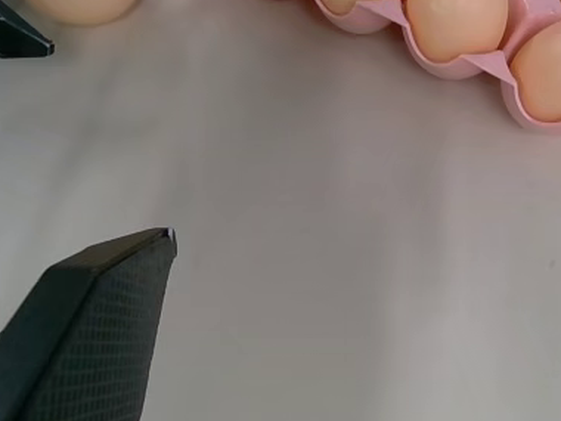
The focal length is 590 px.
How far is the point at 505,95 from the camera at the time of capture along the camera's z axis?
22.3cm

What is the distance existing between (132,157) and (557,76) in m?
0.168

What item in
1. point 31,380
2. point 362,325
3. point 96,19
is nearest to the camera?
point 31,380

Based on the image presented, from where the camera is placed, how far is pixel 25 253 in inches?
8.70

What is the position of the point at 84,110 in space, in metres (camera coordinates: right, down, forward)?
(-0.082, -0.043, 0.256)

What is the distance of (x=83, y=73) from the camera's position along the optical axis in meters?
0.265

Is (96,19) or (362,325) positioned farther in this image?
(96,19)

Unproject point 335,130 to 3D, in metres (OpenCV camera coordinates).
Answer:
(0.023, -0.033, 0.242)

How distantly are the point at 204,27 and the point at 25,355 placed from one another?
235mm

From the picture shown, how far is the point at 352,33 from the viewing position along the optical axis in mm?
268

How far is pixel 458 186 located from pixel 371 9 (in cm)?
7.8

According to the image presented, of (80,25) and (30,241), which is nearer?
(30,241)

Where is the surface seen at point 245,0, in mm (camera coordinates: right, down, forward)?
(-16, -102, 283)

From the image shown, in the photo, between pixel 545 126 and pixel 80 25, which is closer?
pixel 545 126

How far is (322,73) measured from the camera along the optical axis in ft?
0.850

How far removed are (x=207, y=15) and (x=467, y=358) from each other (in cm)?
19.5

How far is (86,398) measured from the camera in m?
0.070

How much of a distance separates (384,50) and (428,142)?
5.4cm

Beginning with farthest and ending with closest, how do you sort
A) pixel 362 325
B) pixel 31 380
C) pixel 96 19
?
pixel 96 19 > pixel 362 325 > pixel 31 380

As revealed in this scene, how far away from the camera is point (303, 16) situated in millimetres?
275

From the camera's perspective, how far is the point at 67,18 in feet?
0.868

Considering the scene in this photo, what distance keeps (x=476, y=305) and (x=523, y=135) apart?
0.269 ft

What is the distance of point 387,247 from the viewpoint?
21.0cm
